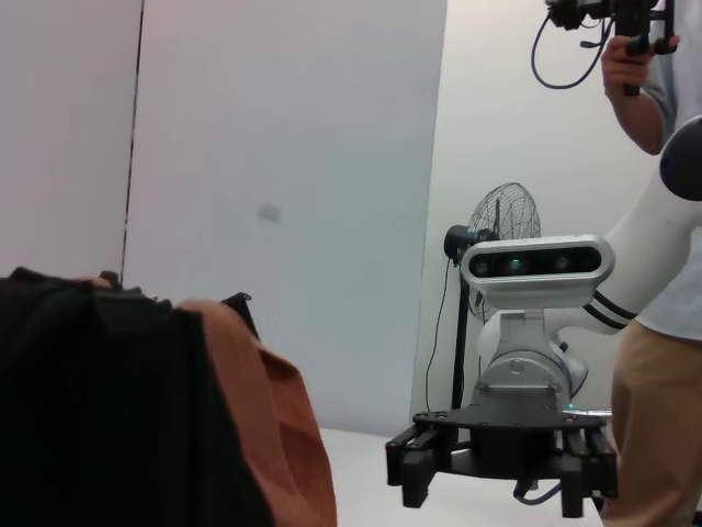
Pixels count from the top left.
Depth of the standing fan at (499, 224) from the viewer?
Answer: 2713 mm
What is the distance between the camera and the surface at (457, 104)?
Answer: 2726 mm
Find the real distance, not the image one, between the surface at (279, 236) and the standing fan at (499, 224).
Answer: 1967 mm
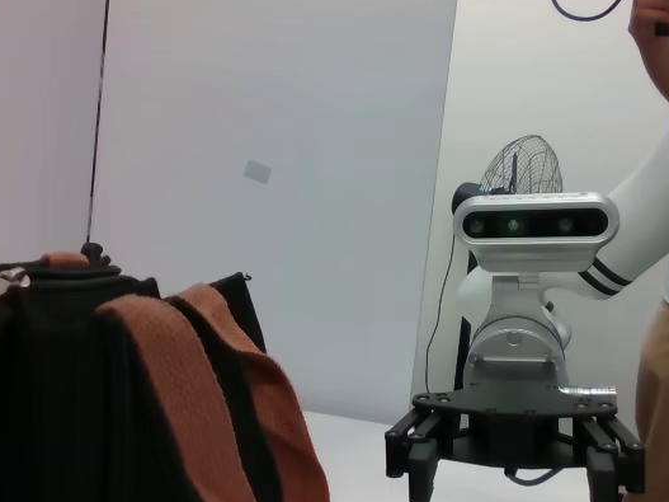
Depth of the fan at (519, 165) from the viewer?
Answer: 2736 mm
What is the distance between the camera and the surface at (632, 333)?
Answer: 2749 mm
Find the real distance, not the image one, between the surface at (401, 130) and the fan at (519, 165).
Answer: 1958 mm
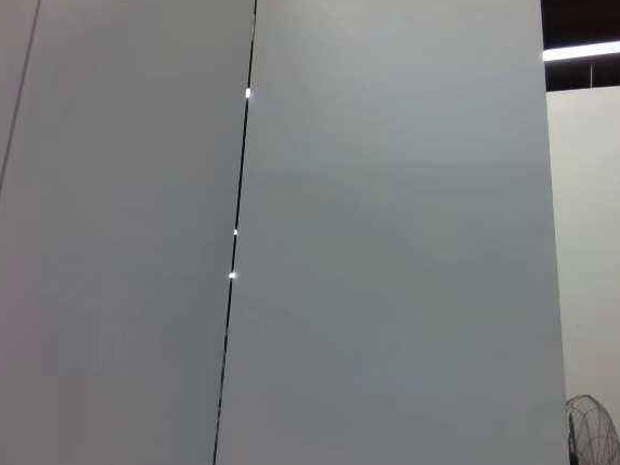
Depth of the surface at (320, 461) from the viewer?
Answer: 782 mm
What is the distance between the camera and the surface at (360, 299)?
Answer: 834 mm
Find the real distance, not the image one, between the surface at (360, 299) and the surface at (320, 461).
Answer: 200 mm
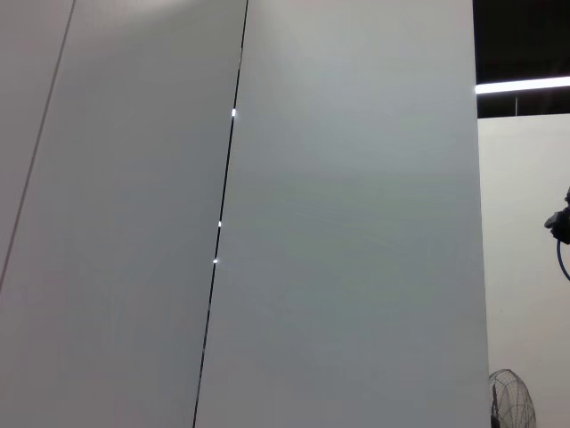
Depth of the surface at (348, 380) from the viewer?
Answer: 768 mm
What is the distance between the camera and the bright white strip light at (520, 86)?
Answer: 3455 mm
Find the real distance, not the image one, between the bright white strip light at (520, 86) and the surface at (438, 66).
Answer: 2903 mm
